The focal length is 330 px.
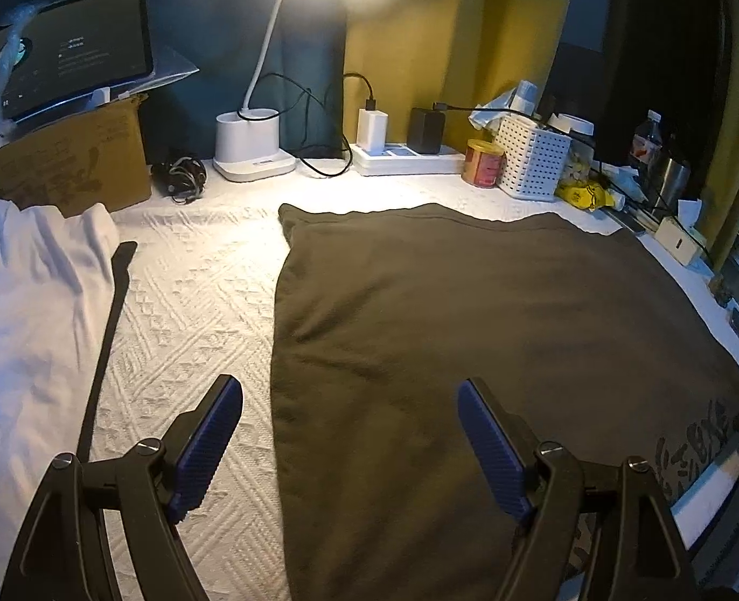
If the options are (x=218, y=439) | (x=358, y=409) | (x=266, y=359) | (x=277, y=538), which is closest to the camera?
(x=218, y=439)

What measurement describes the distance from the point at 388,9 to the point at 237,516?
0.53 metres

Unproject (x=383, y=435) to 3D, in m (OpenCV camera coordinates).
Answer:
(0.008, 0.073, 0.168)

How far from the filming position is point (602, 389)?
206mm

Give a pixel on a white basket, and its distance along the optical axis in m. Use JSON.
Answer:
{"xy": [531, 158], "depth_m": 0.402}

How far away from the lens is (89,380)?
14.4 cm

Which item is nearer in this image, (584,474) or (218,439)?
(584,474)

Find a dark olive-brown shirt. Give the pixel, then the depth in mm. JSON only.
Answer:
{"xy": [488, 346], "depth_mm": 228}

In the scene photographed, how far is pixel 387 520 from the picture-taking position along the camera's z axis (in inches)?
5.16

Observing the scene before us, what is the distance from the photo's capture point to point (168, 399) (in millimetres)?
163

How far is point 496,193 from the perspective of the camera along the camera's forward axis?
447mm

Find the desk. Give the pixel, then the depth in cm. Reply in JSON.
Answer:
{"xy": [191, 304], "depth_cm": 21.8}

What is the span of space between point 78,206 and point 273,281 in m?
0.26

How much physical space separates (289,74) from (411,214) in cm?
26.2

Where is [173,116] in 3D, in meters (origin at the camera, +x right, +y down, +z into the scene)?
(-0.266, -0.252, 0.344)

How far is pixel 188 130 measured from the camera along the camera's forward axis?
1.209 feet

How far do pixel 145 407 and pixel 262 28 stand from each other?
1.390 ft

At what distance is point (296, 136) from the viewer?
0.44 meters

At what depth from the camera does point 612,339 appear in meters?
0.25

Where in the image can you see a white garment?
[13,304]

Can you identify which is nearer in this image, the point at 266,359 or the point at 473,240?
the point at 266,359
